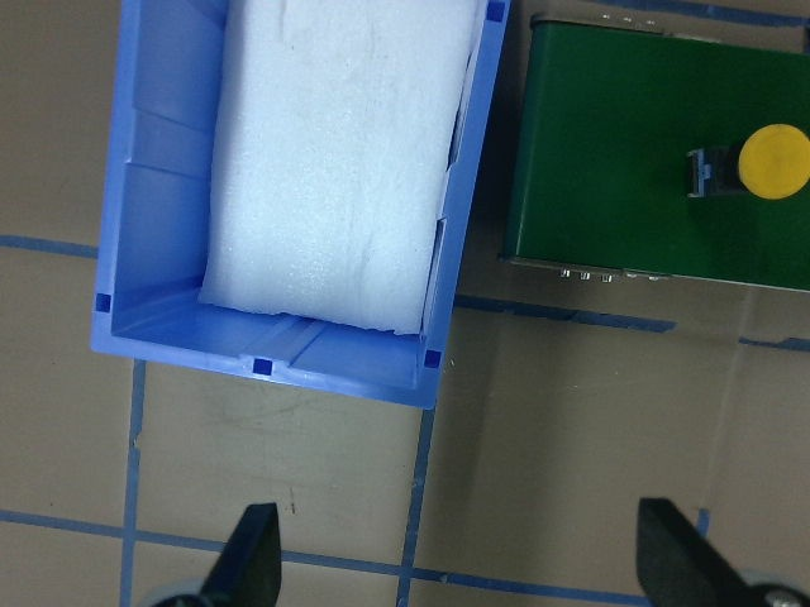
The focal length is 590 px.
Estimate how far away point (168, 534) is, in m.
0.50
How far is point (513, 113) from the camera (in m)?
0.44
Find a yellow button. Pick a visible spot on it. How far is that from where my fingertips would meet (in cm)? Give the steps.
Where the fingertips would meet: pixel (453, 516), depth ≈ 16.0 cm
Yellow button: pixel (775, 157), depth ≈ 29.8 cm
Forward = object depth - fingertip depth = 29.8 - 16.0 = 13.8 cm
Right of the fingertips ≈ 17.4 cm
Down from the fingertips ≈ -13.3 cm
Total distance = sqrt(forward^2 + right^2 + down^2) = sqrt(13.8^2 + 17.4^2 + (-13.3)^2) = 25.9 cm
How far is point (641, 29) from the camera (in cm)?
36.7
